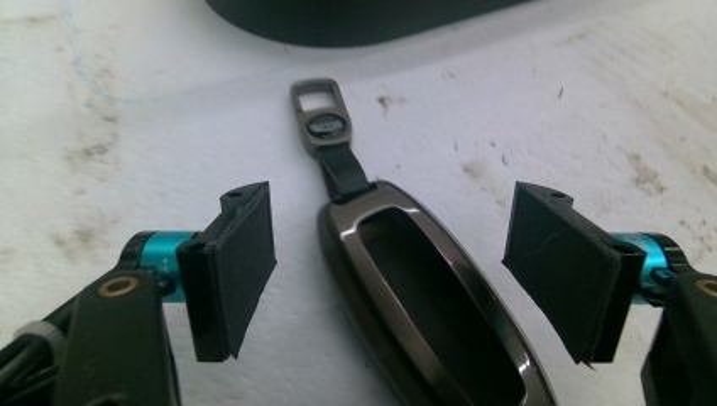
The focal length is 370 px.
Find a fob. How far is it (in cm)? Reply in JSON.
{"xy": [447, 344], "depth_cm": 9.7}
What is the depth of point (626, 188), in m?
0.151
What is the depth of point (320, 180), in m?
0.142
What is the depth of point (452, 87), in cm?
17.7
